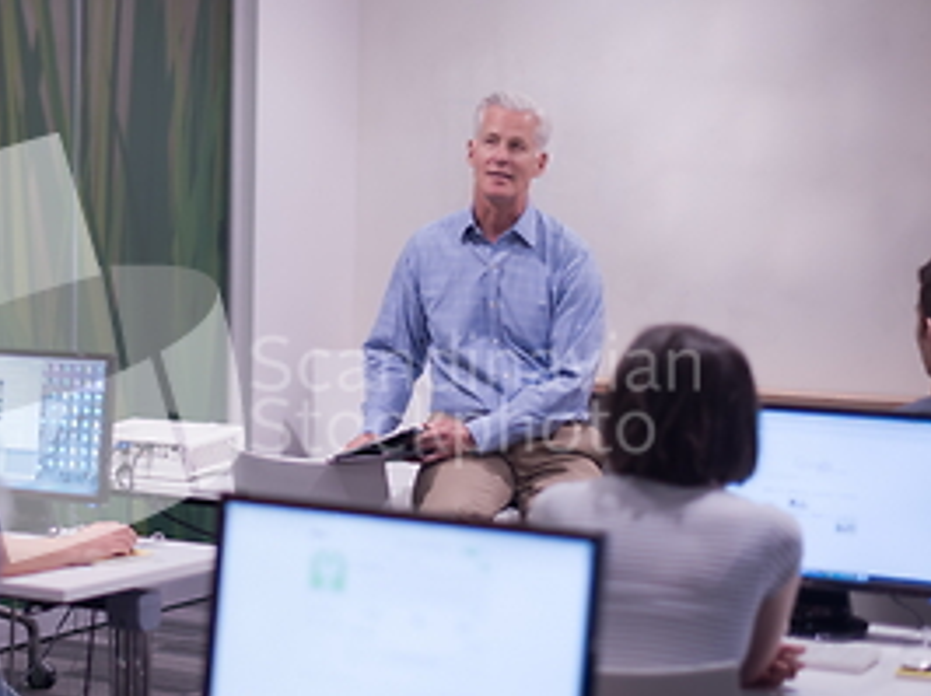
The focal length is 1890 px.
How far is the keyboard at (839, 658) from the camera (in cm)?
346.3
